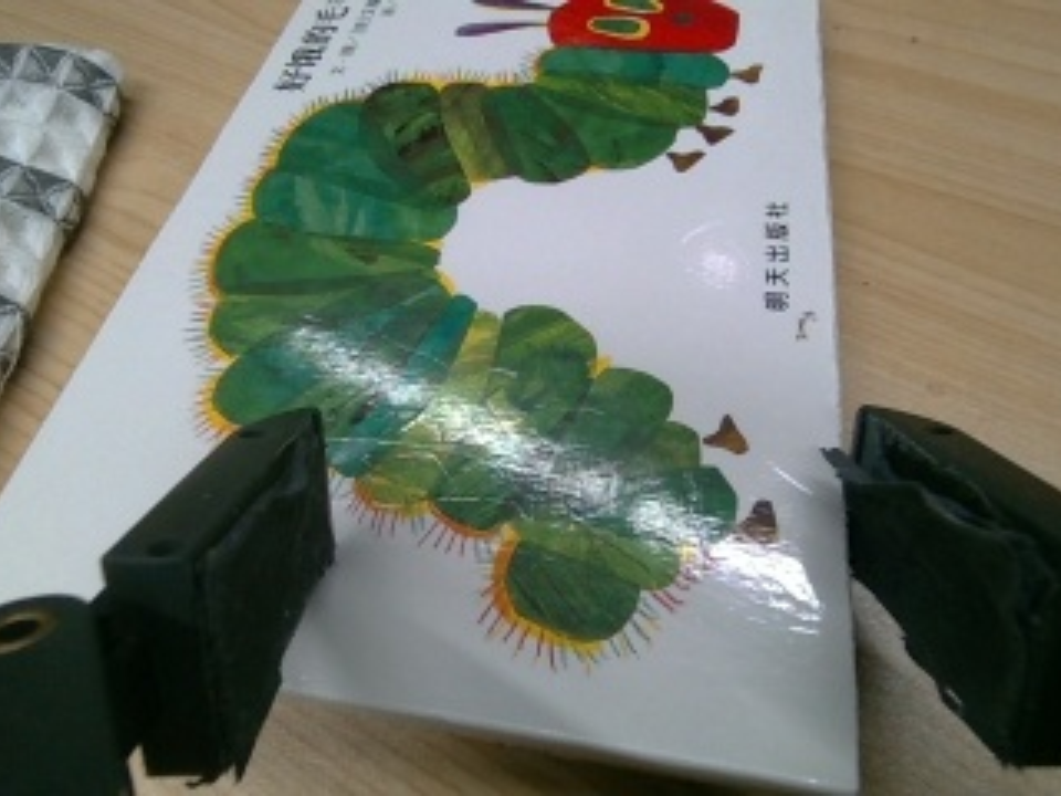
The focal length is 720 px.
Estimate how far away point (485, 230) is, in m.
0.132
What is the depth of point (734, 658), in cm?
8.2
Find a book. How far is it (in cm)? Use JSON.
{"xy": [489, 253], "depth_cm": 12.7}
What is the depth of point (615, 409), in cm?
10.1
